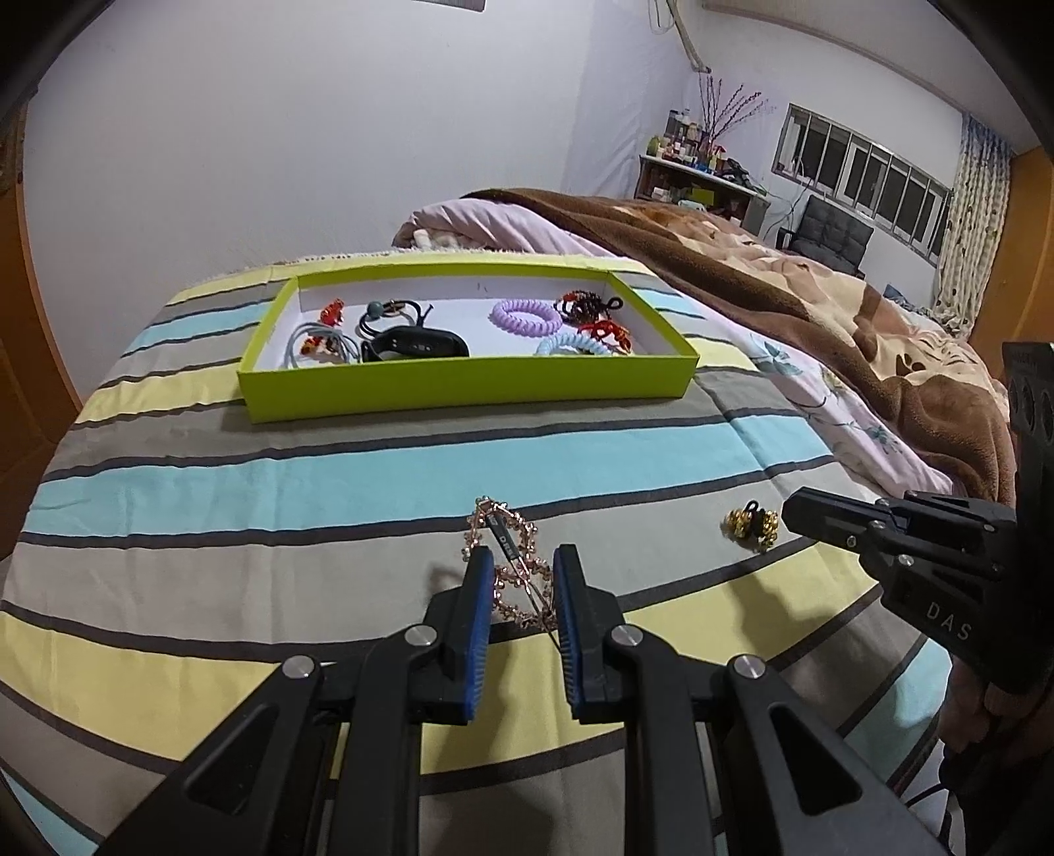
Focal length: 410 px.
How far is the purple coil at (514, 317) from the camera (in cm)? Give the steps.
Real size ≈ 5.5 cm
Endpoints: (489, 316), (562, 320)
Apparent size = √((562 − 489)² + (320 − 316)²) = 73 px
Depth = focal length × real size ÷ apparent size = 410 × 5.5 ÷ 73 = 30.9 cm
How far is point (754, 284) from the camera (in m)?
0.601
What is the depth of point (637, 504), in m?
0.191
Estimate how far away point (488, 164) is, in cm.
127.9
